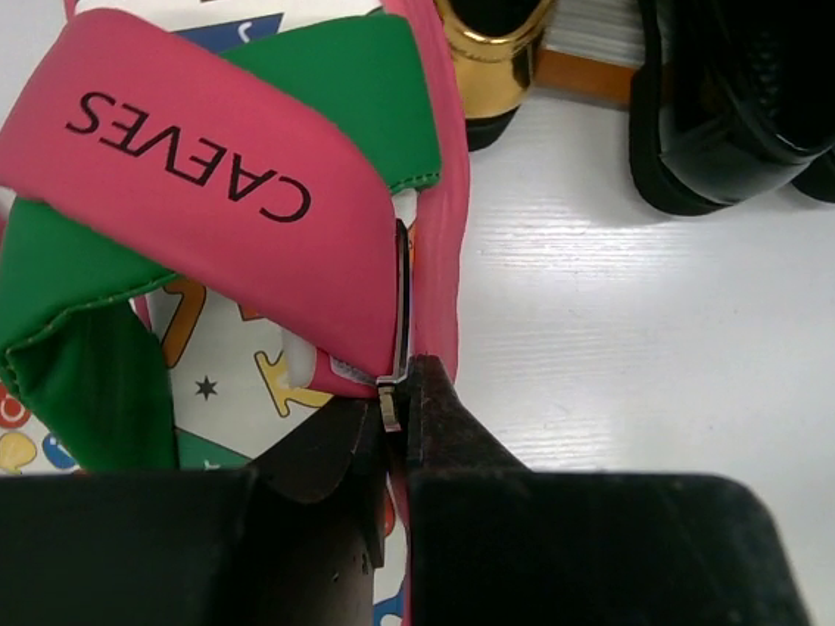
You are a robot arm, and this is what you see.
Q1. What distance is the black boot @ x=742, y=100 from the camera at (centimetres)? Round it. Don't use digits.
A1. Twenty-five centimetres

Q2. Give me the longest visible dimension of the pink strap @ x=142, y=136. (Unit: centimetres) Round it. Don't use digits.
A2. Eight centimetres

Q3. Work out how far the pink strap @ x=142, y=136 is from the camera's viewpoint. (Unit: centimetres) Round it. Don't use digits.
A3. Eleven centimetres

